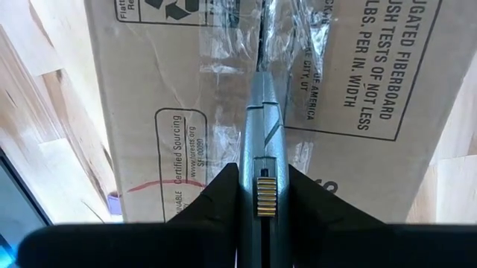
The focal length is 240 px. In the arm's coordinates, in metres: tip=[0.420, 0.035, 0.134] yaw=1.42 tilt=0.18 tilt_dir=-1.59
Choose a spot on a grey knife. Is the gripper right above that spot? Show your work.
Grey knife: pixel (262, 134)
Going straight down, the gripper lands at: (261, 174)
Gap right in the picture ~ 0.001 m
Gap up in the picture ~ 0.025 m
Picture right, in the arm's axes = (cos(yaw), sin(yaw)) = (cos(1.42), sin(1.42)) = (0.150, 0.989)
Picture up, in the arm's axes = (-sin(yaw), cos(yaw)) = (-0.989, 0.150)
Move = gap right * picture right + gap up * picture up = 0.001 * (0.150, 0.989) + 0.025 * (-0.989, 0.150) = (-0.025, 0.005) m
Goal = tip + move = (0.420, 0.035) + (-0.025, 0.005) = (0.395, 0.040) m
Distance to move = sqrt((-0.025)**2 + 0.005**2) = 0.025 m
Lined up (within 0.02 m)? 0.025 >= 0.02, so no
